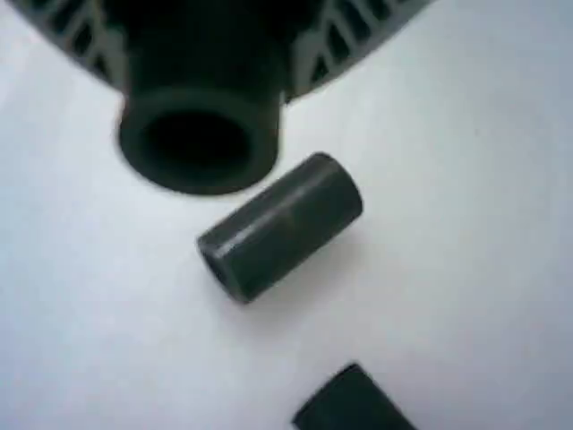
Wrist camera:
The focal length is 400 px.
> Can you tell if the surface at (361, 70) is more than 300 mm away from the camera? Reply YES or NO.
NO
